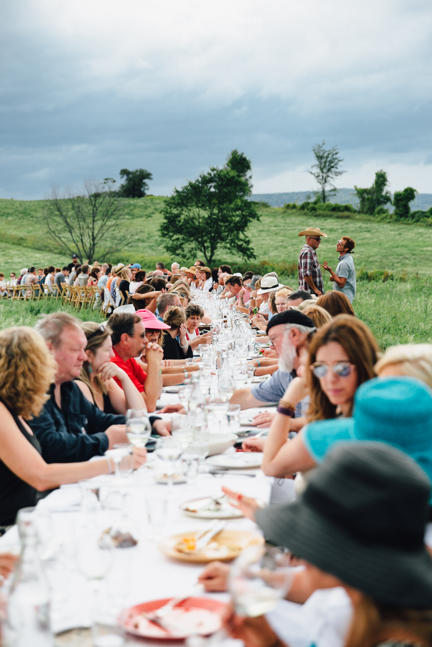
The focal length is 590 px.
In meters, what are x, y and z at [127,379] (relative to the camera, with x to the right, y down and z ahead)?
(-0.58, 0.37, 3.86)

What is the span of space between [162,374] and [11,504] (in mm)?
2861

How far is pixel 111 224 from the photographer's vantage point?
41.1 meters

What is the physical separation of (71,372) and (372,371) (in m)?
1.50

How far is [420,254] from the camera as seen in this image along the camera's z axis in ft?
121

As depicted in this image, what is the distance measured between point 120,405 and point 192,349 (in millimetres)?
3033

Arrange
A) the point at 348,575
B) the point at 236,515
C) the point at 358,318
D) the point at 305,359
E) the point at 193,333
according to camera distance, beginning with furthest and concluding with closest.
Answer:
1. the point at 358,318
2. the point at 193,333
3. the point at 305,359
4. the point at 236,515
5. the point at 348,575

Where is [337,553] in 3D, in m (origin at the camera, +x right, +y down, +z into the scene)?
(0.21, 0.40, 1.04)

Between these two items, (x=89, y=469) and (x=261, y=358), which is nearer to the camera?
(x=89, y=469)

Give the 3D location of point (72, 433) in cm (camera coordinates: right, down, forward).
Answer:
(-71, 55, 294)

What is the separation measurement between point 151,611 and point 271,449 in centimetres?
119

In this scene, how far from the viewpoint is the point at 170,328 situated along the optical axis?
5.93m

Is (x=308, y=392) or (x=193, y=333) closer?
(x=308, y=392)

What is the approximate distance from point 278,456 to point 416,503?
4.72ft

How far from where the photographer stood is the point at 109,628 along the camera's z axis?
3.85 ft

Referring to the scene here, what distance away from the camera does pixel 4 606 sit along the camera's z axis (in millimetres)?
1222

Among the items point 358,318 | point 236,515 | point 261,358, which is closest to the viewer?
point 236,515

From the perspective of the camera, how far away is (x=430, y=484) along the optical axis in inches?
42.6

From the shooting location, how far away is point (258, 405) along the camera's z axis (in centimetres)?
409

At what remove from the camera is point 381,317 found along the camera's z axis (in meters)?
12.6

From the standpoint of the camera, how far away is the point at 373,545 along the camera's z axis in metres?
1.03

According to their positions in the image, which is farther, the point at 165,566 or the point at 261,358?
the point at 261,358

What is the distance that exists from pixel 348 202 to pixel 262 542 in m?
62.7
